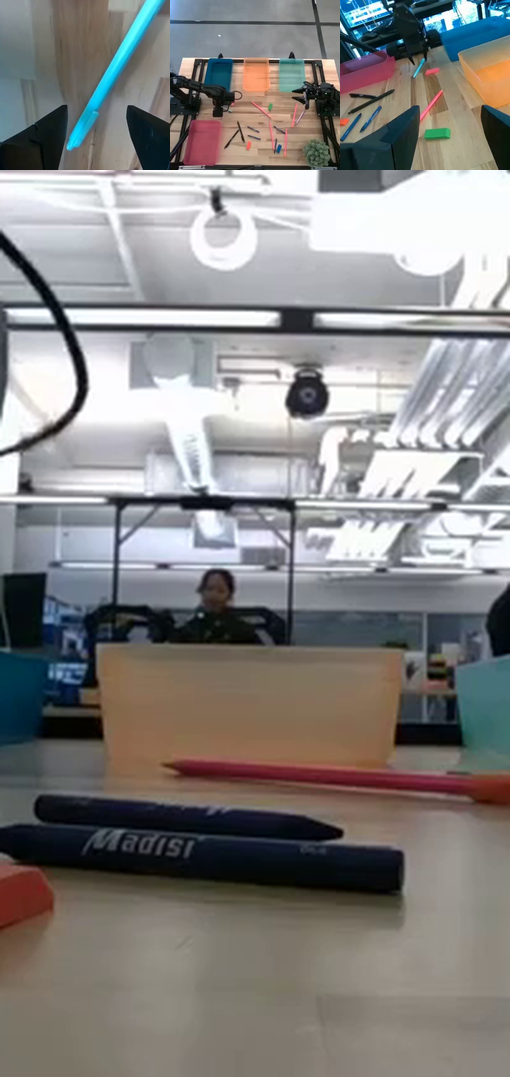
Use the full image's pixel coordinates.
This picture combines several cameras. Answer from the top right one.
### The pink eraser at (x=431, y=71) sideways from the fingers: how far?
Options: right: 35 mm | left: 35 mm
left: 35 mm

### How much farther forward along the gripper's pointing direction is the pink eraser at (x=431, y=71) than the fingertips?
Options: 216 mm | 115 mm | 62 mm | 404 mm
404 mm

